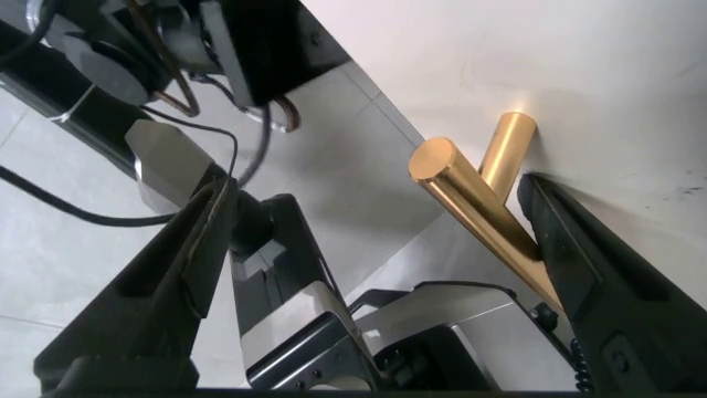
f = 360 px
| depth at the spot at pixel x=439, y=364 (inches) | 30.0 |
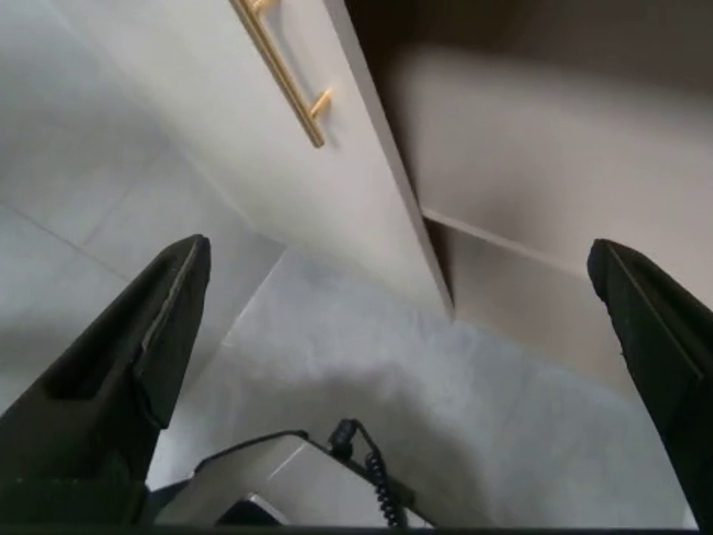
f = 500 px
| depth at the spot at pixel x=346, y=224 (inches) | 24.5 |
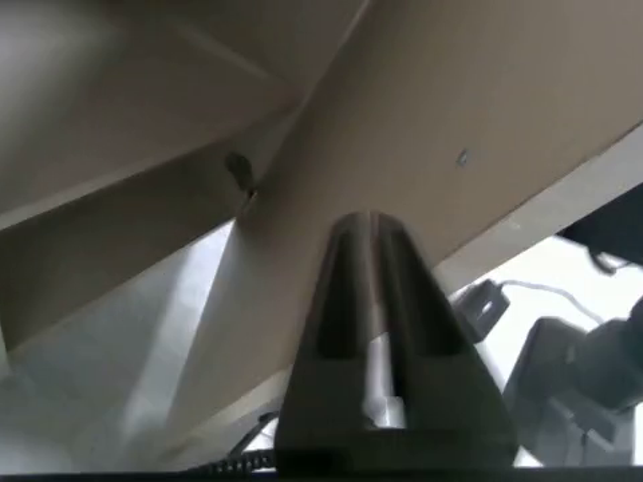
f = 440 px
| depth at the spot at pixel x=98, y=437 (inches) | 24.1 |
